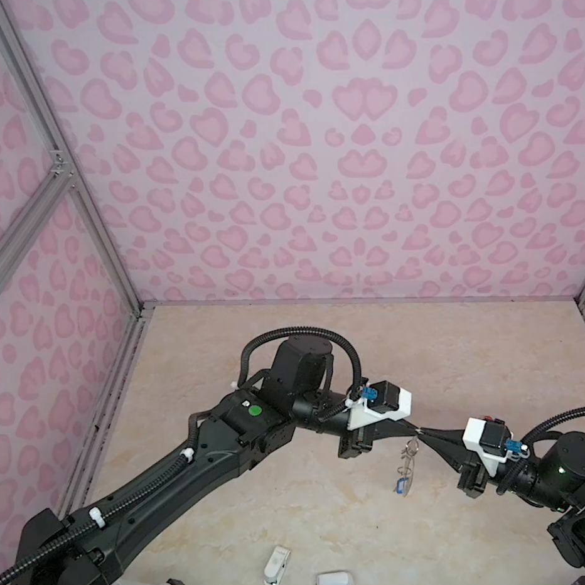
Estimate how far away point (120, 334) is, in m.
1.22
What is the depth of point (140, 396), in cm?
106.0
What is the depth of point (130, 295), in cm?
121.1
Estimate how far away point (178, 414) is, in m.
1.02
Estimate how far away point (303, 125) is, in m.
0.92
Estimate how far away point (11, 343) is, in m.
0.82
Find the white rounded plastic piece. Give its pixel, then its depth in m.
(332, 581), 0.786 m
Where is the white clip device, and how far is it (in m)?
(275, 568), 0.784 m
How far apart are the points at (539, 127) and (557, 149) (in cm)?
6.5
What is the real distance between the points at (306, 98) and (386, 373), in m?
0.60
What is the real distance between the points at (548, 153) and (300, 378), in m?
0.75
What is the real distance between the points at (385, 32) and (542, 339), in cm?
75.4
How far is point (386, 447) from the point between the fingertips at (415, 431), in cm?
5.1
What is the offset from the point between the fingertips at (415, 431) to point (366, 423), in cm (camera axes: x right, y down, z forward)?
-7.3, -2.4, -7.2
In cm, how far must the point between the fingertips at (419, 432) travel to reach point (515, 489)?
14.2
